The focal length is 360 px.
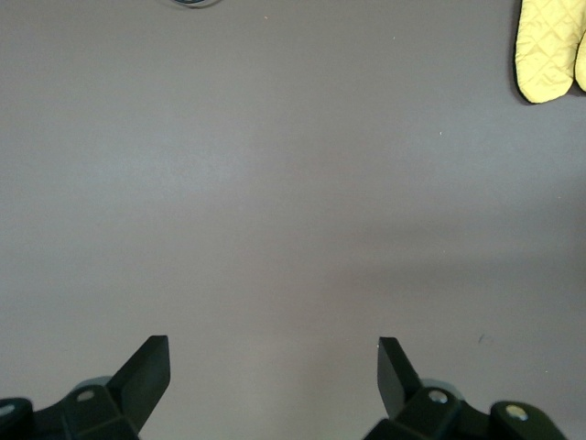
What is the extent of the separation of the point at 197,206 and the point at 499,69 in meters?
0.57

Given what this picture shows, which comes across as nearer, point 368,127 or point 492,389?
point 368,127

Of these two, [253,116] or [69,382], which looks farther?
[69,382]

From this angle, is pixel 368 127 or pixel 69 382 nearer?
pixel 368 127

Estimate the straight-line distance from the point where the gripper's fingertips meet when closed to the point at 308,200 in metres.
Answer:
0.47

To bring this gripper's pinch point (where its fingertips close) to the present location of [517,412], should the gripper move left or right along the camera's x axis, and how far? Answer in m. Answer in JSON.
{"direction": "right", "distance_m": 0.070}

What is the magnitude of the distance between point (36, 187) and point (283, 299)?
18.96 inches

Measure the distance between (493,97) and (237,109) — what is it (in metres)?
0.44

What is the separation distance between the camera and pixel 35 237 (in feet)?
2.07

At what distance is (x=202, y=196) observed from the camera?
0.62 metres

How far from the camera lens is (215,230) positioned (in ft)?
2.06

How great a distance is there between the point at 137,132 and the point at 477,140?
591mm

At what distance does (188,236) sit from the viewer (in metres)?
0.63

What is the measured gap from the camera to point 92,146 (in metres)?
0.62

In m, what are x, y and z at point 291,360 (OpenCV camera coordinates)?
(-0.008, 0.251, 0.651)

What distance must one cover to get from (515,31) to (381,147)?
29.6 cm

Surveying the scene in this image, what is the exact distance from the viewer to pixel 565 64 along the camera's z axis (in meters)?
0.59

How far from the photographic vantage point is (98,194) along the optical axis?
2.047ft

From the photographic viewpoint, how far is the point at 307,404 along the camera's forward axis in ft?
2.16

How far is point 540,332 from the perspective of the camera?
2.120 ft

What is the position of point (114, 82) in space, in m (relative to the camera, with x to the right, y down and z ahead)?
(-0.312, -0.243, 0.606)

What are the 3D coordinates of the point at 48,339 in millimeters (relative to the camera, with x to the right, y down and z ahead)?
(-457, 213, 648)

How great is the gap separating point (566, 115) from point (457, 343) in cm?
44.3

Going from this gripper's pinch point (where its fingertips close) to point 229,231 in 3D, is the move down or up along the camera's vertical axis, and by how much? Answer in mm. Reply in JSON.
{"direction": "up", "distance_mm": 49}

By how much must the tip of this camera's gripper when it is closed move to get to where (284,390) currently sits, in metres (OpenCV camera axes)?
(-0.011, 0.246, 0.492)
